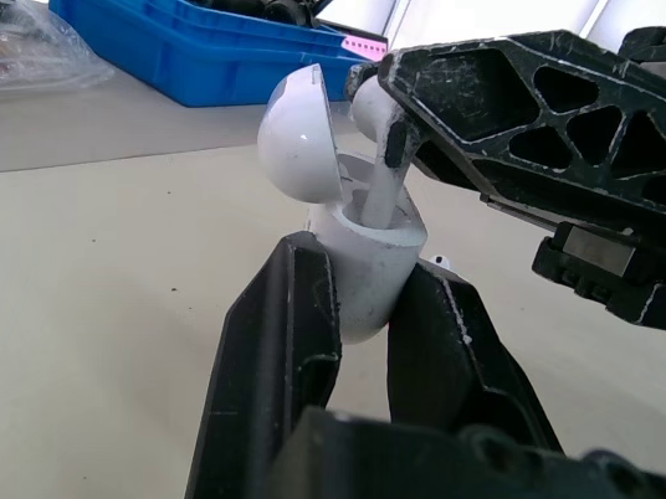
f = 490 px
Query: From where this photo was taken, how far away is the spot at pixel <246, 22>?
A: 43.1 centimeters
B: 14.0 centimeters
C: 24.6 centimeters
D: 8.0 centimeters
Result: A
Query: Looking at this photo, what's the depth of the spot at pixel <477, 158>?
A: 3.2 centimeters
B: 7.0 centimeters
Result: B
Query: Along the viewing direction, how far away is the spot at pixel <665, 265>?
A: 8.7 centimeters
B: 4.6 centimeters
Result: A
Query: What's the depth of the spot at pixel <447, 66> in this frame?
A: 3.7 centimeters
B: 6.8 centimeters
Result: B
